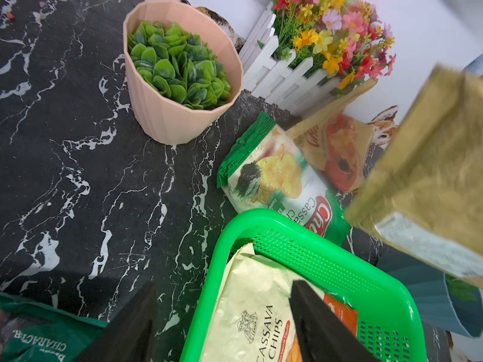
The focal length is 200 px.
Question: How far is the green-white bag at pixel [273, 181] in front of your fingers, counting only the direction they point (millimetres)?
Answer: 256 millimetres.

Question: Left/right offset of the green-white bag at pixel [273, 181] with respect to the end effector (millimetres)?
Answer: Right 82 millimetres.

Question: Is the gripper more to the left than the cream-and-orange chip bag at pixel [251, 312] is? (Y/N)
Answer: Y.

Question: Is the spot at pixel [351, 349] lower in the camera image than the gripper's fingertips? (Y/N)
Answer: Y.

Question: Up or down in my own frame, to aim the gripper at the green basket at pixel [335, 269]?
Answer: Down.

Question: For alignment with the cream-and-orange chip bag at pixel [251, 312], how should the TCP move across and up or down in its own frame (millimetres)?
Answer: Right 31 millimetres and down 181 millimetres.

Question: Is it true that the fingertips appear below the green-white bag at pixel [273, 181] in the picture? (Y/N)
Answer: Y.

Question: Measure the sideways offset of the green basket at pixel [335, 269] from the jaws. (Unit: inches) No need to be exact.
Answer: Right 6 inches.

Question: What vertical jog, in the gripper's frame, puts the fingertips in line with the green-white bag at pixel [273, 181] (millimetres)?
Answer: Down 82 millimetres.

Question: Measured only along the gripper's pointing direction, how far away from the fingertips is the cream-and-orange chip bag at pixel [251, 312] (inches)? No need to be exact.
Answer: 4 inches.

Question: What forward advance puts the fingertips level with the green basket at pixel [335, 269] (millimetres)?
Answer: 151 millimetres.

